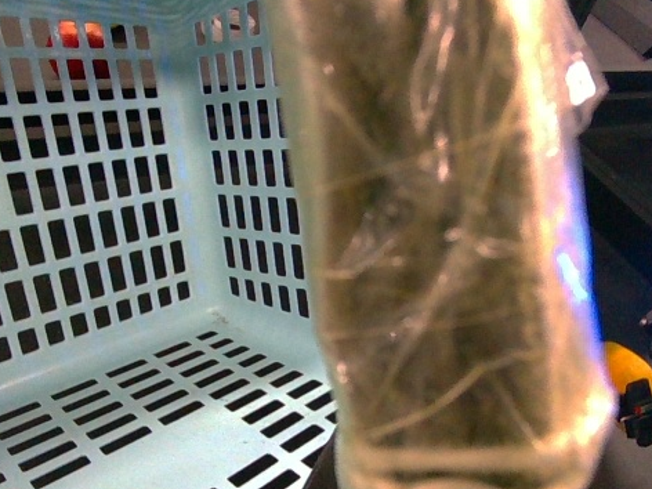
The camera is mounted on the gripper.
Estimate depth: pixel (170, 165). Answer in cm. 33.9 centimetres
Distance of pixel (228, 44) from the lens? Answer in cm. 32.5 centimetres
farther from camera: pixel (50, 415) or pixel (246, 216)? pixel (246, 216)
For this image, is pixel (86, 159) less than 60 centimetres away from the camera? yes
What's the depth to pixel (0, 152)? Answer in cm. 28.2 centimetres
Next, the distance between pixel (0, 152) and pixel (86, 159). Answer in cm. 3.9 centimetres
